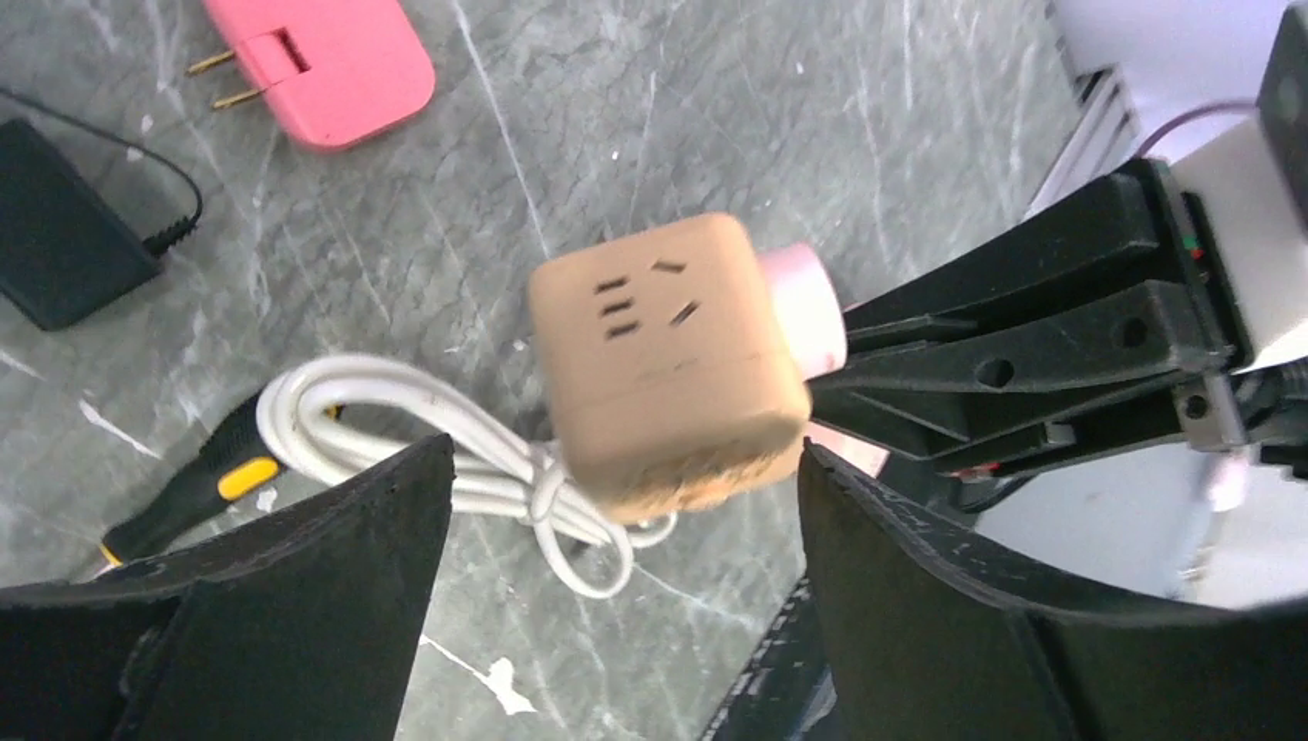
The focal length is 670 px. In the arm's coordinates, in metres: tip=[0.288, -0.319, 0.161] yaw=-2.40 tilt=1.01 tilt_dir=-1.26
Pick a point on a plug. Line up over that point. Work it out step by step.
Plug: pixel (674, 378)
Going straight down, the gripper lands at: (625, 452)
Offset right in the picture ≈ 0.007 m
Offset up in the picture ≈ 0.017 m
Picture right, in the arm's axes = (cos(yaw), sin(yaw)) = (cos(-2.40), sin(-2.40)) = (-0.737, -0.675)
Picture up, in the arm's axes = (-sin(yaw), cos(yaw)) = (0.675, -0.737)
Move = offset right * picture right + offset up * picture up = 0.007 * (-0.737, -0.675) + 0.017 * (0.675, -0.737) = (0.006, -0.017) m
New position = tip + move = (0.288, -0.319) + (0.006, -0.017) = (0.294, -0.336) m
Distance to move = sqrt(0.006^2 + (-0.017)^2) = 0.018 m
Lined up to begin with (within 0.02 m)? 0.018 < 0.02, so yes
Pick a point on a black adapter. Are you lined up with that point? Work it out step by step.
Black adapter: pixel (74, 258)
Going straight down, the gripper lands at: (625, 452)
Offset right in the picture ≈ -0.110 m
Offset up in the picture ≈ 0.048 m
Picture right, in the arm's axes = (cos(yaw), sin(yaw)) = (cos(-2.40), sin(-2.40)) = (-0.737, -0.675)
Picture up, in the arm's axes = (-sin(yaw), cos(yaw)) = (0.675, -0.737)
Move = offset right * picture right + offset up * picture up = -0.110 * (-0.737, -0.675) + 0.048 * (0.675, -0.737) = (0.113, 0.039) m
New position = tip + move = (0.288, -0.319) + (0.113, 0.039) = (0.401, -0.280) m
Distance to move = sqrt(0.113^2 + 0.039^2) = 0.120 m
Lined up (within 0.02 m)? 0.120 >= 0.02, so no
